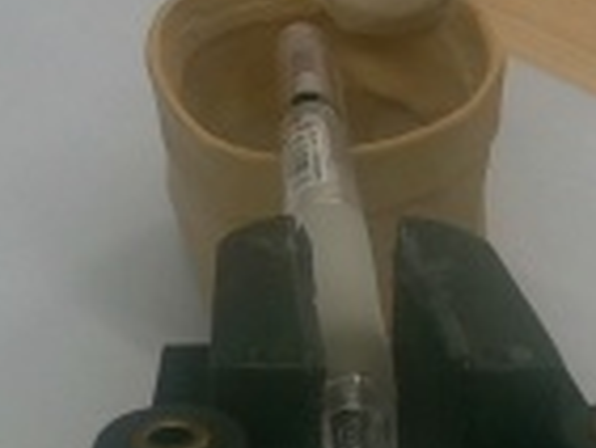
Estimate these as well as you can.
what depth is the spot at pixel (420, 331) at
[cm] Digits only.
8.8
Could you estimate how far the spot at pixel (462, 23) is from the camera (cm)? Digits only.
21.6
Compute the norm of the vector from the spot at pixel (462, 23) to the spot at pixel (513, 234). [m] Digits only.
0.079
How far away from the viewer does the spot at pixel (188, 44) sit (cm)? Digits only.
21.8
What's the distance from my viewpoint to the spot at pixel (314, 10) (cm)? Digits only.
22.8
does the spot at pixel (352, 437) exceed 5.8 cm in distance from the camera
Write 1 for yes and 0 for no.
1
